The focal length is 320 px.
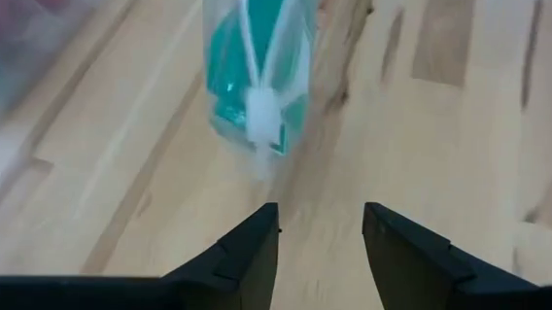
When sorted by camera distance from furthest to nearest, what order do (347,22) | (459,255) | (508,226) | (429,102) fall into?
(347,22) > (429,102) > (508,226) > (459,255)

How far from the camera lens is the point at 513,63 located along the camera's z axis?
273 mm

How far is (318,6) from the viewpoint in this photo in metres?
0.326

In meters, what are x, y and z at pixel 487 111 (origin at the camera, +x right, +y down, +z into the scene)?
(0.174, -0.036, 0.254)

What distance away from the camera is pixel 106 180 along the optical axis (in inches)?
10.10

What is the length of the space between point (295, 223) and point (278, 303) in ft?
0.180

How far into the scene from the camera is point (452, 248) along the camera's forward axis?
0.069 metres

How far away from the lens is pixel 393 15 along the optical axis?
31.1 centimetres

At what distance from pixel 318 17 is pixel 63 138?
0.263 m

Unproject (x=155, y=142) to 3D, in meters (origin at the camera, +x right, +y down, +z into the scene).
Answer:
(-0.103, -0.011, 0.269)

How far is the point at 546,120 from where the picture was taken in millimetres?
245

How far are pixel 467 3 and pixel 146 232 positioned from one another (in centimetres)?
36.4

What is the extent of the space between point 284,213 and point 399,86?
0.150 m

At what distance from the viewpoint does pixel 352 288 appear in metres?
0.204

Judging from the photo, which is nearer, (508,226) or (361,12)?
(508,226)

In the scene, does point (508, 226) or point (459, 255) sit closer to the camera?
point (459, 255)

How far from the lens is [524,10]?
300 millimetres
